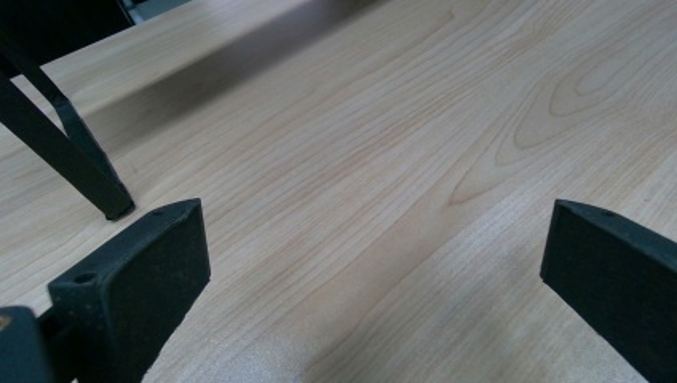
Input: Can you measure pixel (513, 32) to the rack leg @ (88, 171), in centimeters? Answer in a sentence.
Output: From pixel (513, 32) to the rack leg @ (88, 171) it is 30.5 cm.
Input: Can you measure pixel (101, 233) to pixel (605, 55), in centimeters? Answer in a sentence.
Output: From pixel (101, 233) to pixel (605, 55) it is 33.6 cm.
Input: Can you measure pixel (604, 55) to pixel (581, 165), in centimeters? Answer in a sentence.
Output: From pixel (604, 55) to pixel (581, 165) it is 11.2 cm.
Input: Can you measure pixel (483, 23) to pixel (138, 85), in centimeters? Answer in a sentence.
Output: From pixel (483, 23) to pixel (138, 85) it is 32.3 cm.
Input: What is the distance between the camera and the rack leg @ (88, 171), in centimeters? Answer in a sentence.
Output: The distance between the lens and the rack leg @ (88, 171) is 18.6 cm.
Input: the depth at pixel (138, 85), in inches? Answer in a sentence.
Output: Pixel (138, 85) has a depth from the camera of 13.3 in.
